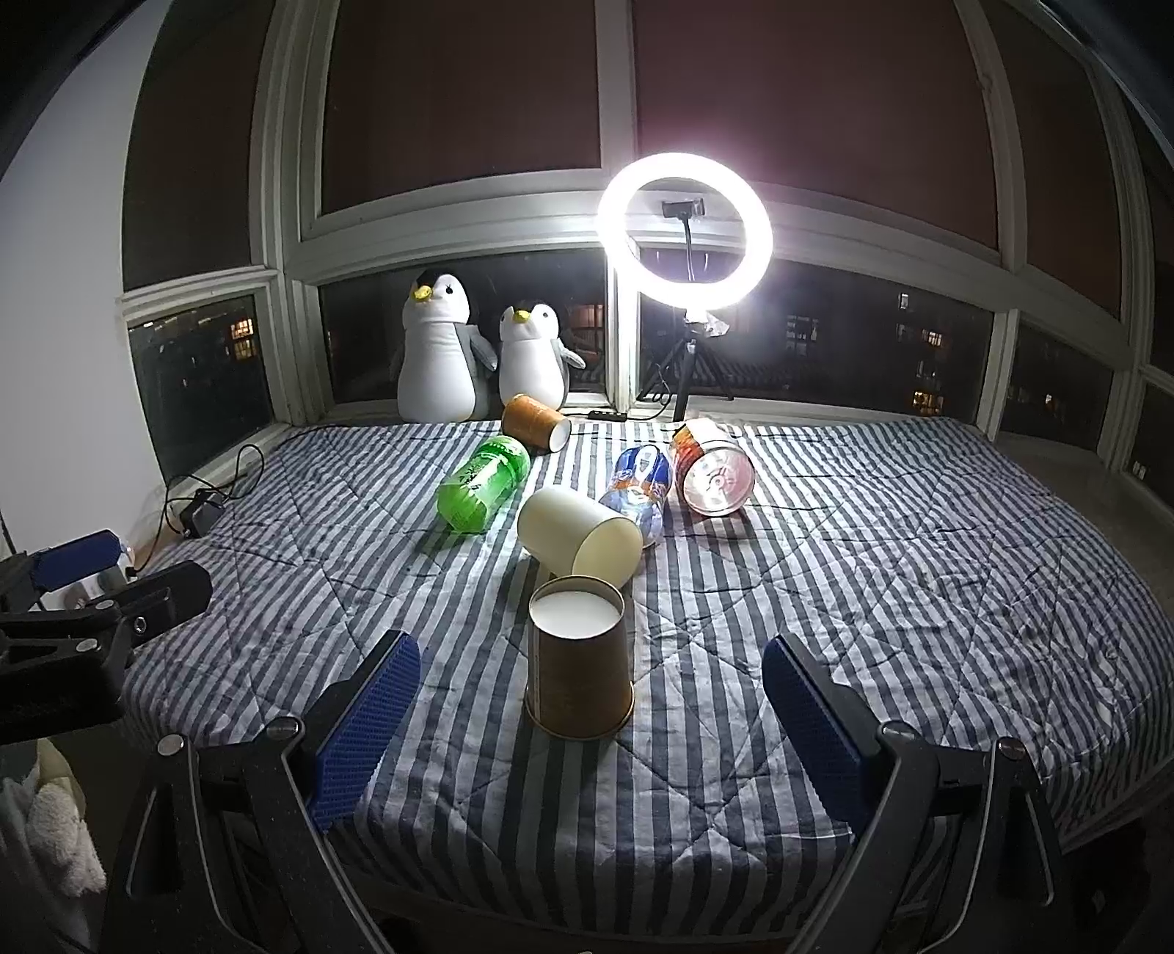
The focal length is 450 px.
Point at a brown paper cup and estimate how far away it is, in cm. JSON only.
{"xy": [582, 661], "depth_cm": 22.9}
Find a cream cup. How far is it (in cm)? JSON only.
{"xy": [580, 540], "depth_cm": 34.1}
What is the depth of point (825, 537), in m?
0.44
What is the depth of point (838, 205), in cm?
60.3
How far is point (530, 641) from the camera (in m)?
0.24
